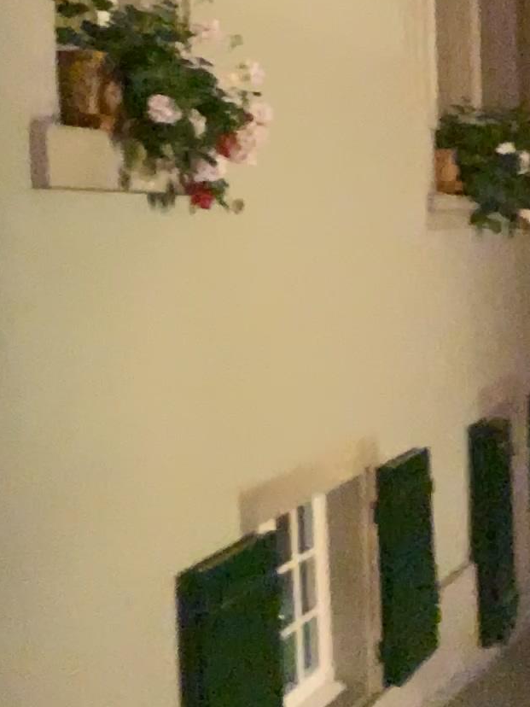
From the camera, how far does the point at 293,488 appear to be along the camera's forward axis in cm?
449

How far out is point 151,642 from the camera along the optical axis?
138 inches

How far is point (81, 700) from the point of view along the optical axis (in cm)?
318

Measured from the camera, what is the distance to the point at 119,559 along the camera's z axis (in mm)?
3349

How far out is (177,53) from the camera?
10.5 feet

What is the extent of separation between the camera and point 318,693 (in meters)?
4.86

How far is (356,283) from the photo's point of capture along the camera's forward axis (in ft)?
16.1

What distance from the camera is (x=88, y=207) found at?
10.4 ft

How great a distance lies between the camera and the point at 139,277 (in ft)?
11.2
